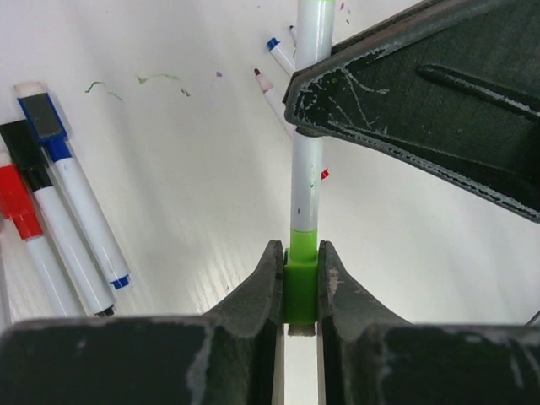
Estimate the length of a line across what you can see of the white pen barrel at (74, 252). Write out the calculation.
True size: about 6.7 cm
Endpoints: (40, 189), (105, 309)
Size in the image = sqrt((105 - 40)^2 + (309 - 189)^2) = 136 px
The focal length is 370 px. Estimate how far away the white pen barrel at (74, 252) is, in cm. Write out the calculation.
Distance = focal length * true size / size in the image = 370 * 6.7 / 136 = 18.2 cm
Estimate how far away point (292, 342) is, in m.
0.241
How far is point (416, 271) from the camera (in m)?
0.304
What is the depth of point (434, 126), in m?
0.097
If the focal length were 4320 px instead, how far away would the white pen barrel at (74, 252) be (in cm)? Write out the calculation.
Distance = focal length * true size / size in the image = 4320 * 6.7 / 136 = 212.8 cm
